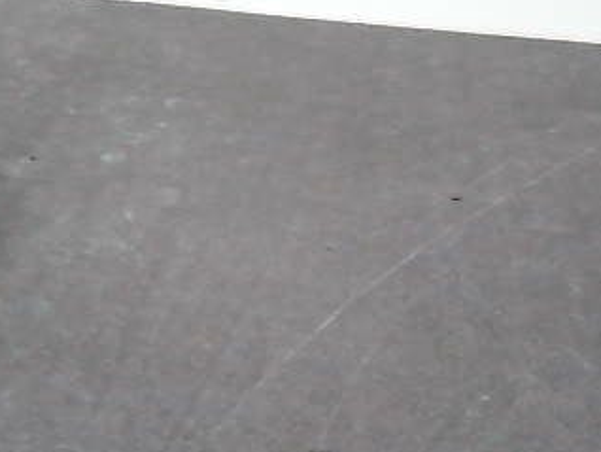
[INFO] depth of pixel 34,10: 664 millimeters
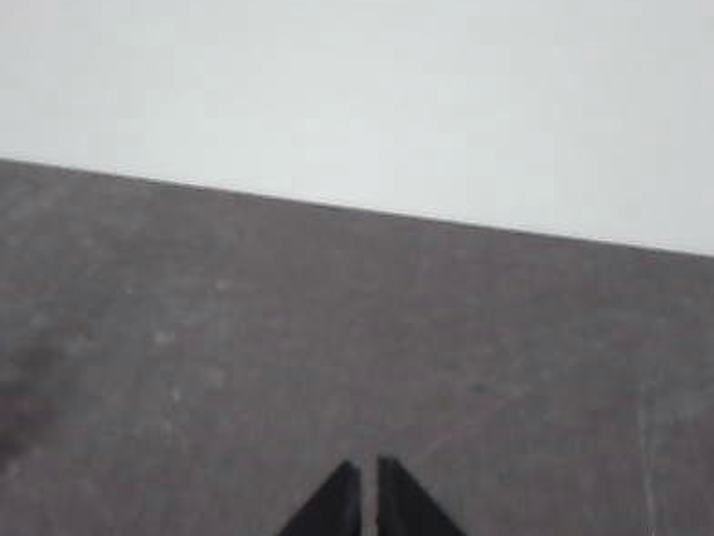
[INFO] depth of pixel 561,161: 708 millimeters
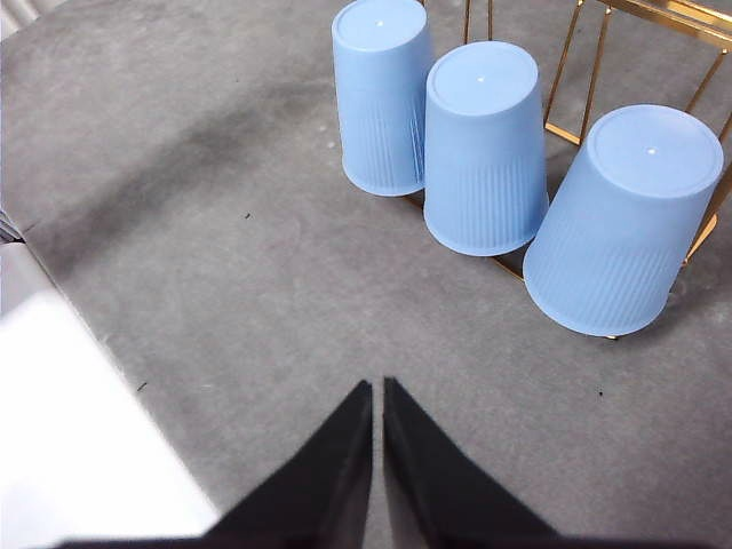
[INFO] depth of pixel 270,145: 478 millimeters
